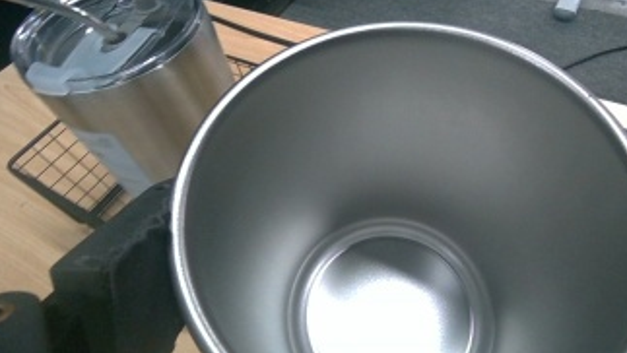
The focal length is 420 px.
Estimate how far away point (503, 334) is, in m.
0.095
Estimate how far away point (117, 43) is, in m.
0.189
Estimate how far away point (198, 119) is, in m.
0.213
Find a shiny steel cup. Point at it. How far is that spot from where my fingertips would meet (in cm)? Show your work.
Where the fingertips would meet: pixel (397, 191), depth ≈ 11.2 cm
Shiny steel cup: pixel (132, 90), depth ≈ 18.3 cm
Forward = object depth - fingertip depth = 18.3 - 11.2 = 7.1 cm
Right of the fingertips ≈ -10.9 cm
Down from the fingertips ≈ -4.0 cm
Total distance = √(forward² + right² + down²) = √(7.1² + (-10.9)² + (-4.0)²) = 13.6 cm
